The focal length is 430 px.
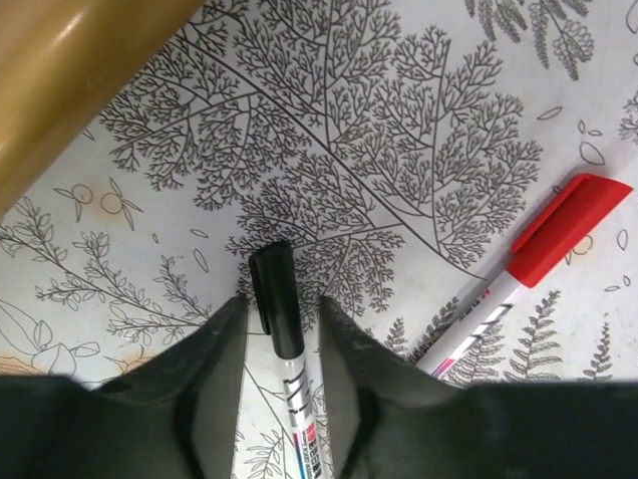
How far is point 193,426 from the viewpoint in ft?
0.194

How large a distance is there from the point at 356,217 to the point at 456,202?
0.033 meters

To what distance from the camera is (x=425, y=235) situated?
14.6 cm

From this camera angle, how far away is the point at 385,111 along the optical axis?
0.421 ft

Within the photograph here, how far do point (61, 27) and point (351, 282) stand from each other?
0.109 m

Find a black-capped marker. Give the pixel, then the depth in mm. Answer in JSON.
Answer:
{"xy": [277, 280], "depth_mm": 137}

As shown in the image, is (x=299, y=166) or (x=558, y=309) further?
(x=558, y=309)

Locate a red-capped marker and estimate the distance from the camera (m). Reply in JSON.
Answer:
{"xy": [552, 240], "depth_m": 0.143}

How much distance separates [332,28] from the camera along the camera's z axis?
0.117m

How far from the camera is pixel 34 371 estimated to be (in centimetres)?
15.1

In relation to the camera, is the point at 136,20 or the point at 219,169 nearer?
the point at 136,20

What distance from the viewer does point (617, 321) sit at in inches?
6.76

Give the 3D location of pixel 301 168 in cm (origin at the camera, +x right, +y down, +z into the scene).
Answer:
(-0.6, -2.2, 13.2)

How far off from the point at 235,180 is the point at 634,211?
13.3 cm

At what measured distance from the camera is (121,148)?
0.123m

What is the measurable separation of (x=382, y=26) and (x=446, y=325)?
105 mm

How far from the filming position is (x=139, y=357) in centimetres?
15.4

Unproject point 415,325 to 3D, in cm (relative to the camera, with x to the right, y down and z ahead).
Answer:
(3.5, 3.2, 16.1)

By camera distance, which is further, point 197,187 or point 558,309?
point 558,309
